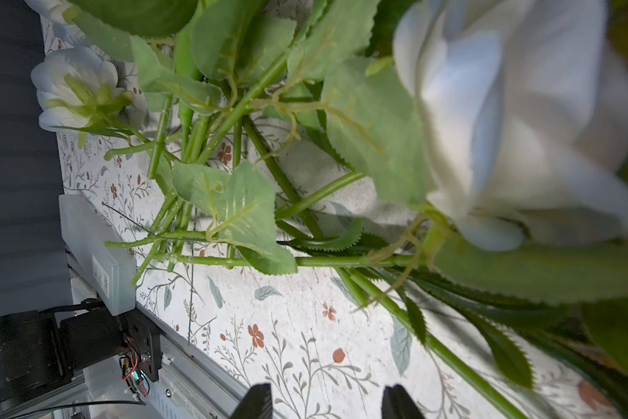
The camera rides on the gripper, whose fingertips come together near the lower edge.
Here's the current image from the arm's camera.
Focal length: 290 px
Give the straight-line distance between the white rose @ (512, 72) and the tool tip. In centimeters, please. 10 centimeters.
